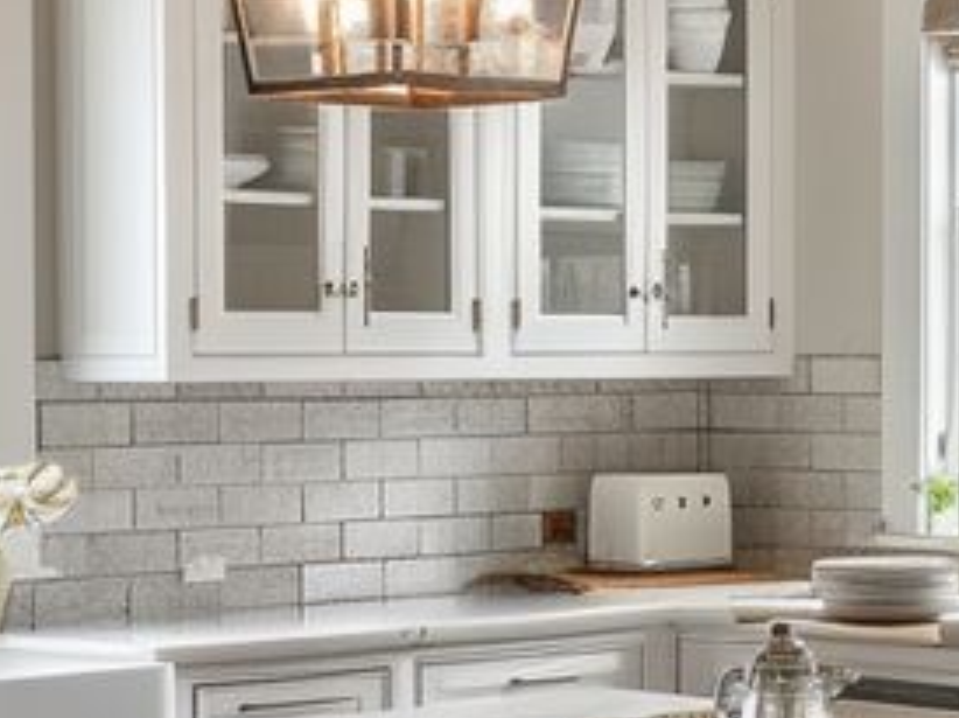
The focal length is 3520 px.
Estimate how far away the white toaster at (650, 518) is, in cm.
738.3
